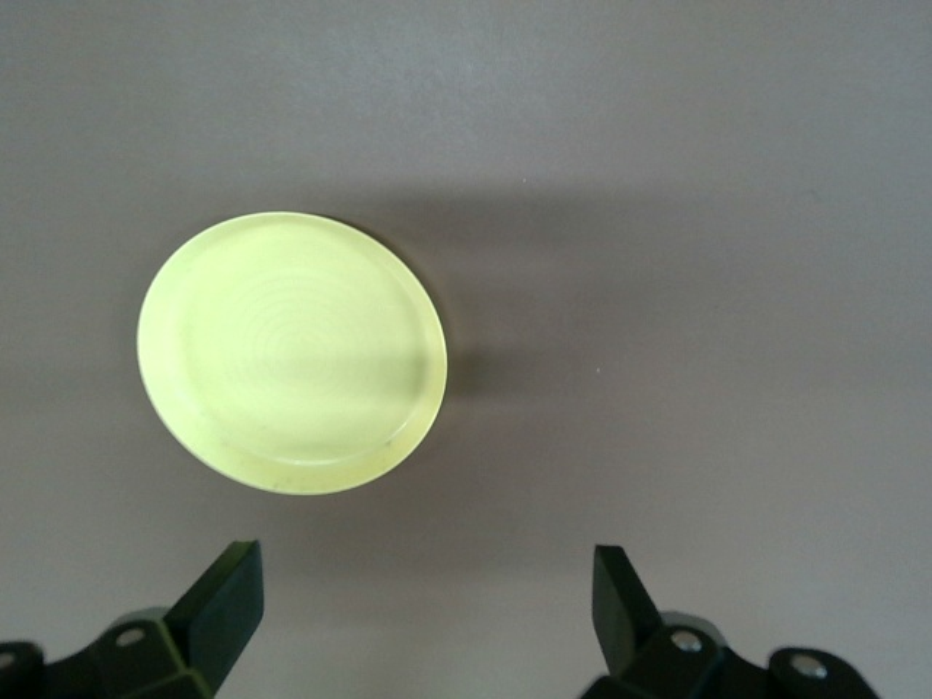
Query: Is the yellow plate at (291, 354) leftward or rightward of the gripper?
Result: left
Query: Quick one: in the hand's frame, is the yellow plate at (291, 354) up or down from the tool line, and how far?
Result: 3.5 cm up
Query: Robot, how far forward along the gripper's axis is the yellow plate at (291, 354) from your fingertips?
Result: about 20.1 cm
